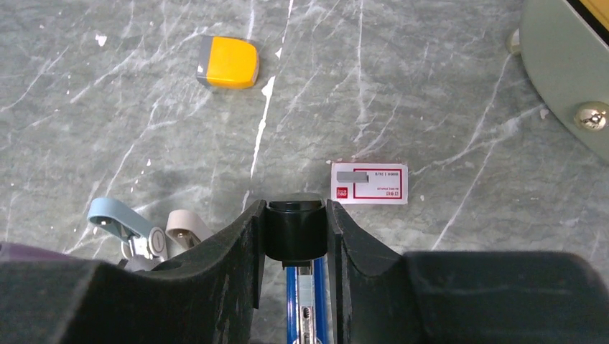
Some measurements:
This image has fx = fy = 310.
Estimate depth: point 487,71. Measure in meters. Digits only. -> 0.297
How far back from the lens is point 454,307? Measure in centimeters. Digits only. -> 3.0
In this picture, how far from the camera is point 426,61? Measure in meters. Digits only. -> 0.300
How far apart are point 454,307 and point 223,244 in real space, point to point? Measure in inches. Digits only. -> 2.9
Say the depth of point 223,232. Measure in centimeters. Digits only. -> 10.4
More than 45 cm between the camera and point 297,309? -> No.
